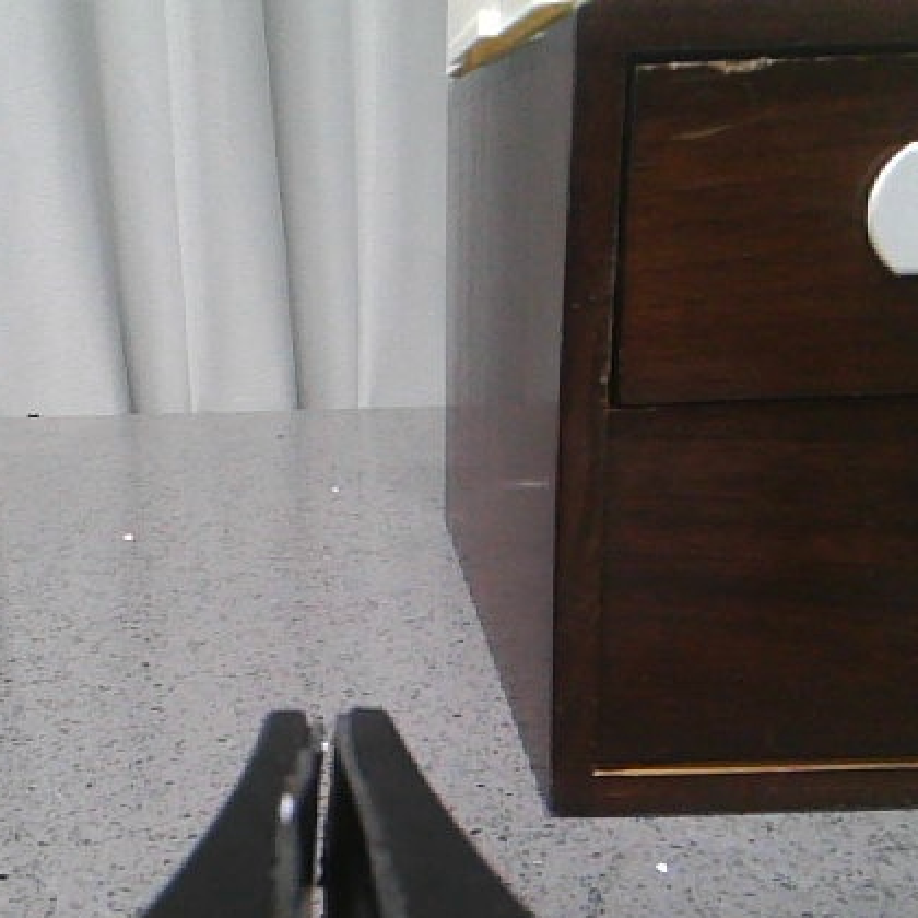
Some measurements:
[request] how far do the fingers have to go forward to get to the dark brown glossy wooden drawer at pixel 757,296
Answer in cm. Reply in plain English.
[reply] Looking down the gripper's axis, the fingertips are behind the dark brown glossy wooden drawer at pixel 757,296 by 16.1 centimeters.
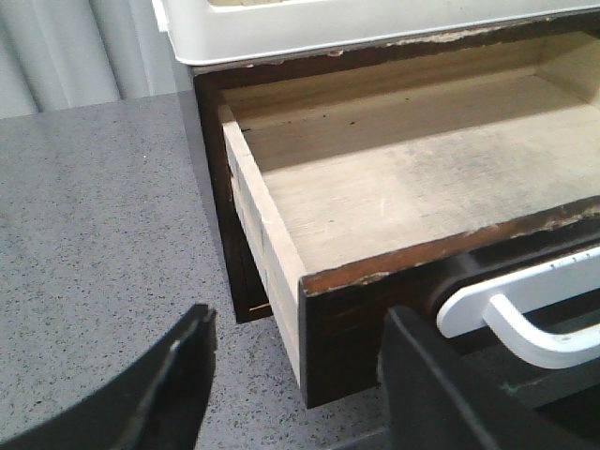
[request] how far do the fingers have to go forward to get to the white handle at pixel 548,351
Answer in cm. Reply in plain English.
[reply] Looking down the gripper's axis, the fingertips are behind the white handle at pixel 548,351 by 3.9 centimeters.
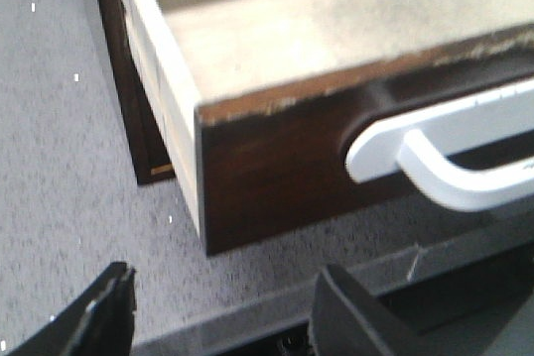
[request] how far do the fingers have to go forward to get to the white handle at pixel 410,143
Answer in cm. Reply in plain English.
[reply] Looking down the gripper's axis, the fingertips are behind the white handle at pixel 410,143 by 6.8 centimeters.
